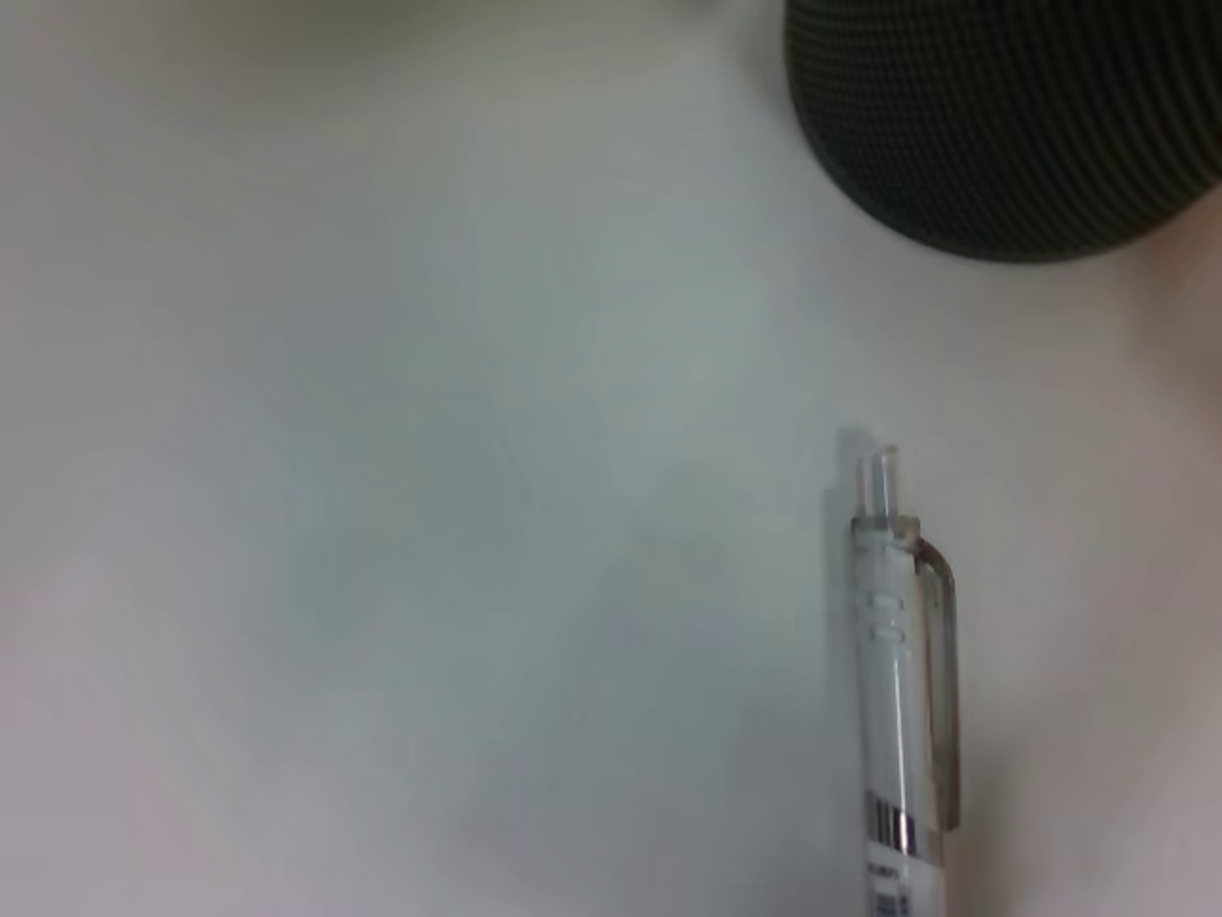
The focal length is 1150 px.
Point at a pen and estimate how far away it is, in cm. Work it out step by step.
Position in the image: (902, 574)
Opposite edges: (859, 684), (955, 680)
Size in the image = sqrt((955 - 859)**2 + (684 - 680)**2) = 96 px
Physical size ~ 1.5 cm
Distance from the camera = focal length * physical size / size in the image = 1150 * 1.5 / 96 = 18.0 cm
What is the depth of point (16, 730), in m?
0.20
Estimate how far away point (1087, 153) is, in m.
0.14
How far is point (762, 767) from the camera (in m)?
0.19
